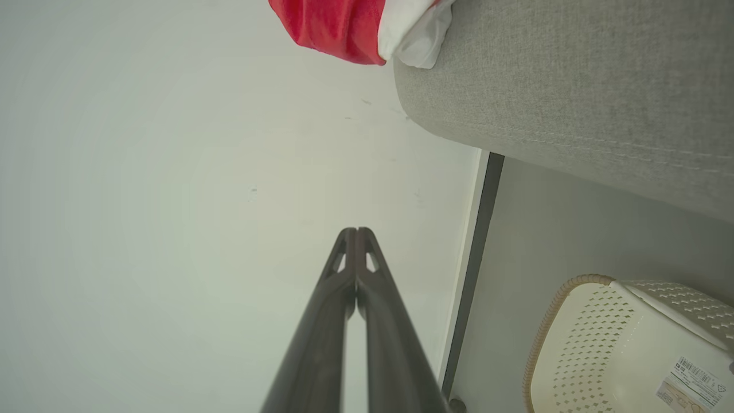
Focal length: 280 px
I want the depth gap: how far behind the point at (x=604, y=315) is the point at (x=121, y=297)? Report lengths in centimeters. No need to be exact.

28

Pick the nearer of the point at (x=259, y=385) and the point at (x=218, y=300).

point at (x=218, y=300)

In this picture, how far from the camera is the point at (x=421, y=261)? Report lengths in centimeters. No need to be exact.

75

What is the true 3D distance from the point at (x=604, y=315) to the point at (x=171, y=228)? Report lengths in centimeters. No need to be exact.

81

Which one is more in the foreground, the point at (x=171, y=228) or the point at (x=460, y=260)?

point at (x=171, y=228)

